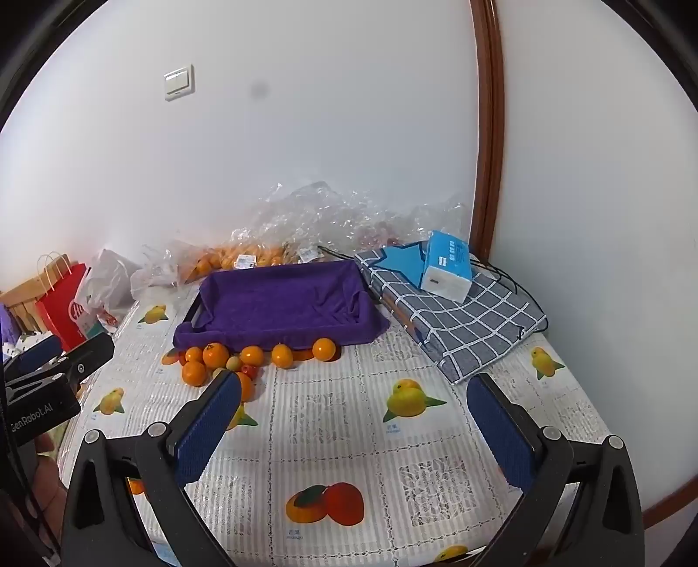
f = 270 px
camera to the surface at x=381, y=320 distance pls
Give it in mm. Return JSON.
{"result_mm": 457}
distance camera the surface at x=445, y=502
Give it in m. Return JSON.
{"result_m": 0.213}
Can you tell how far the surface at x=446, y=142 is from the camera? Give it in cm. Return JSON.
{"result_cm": 59.8}
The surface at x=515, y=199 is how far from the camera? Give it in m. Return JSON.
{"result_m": 0.567}
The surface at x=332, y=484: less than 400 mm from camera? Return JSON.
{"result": true}
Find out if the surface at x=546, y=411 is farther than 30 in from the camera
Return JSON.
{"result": false}
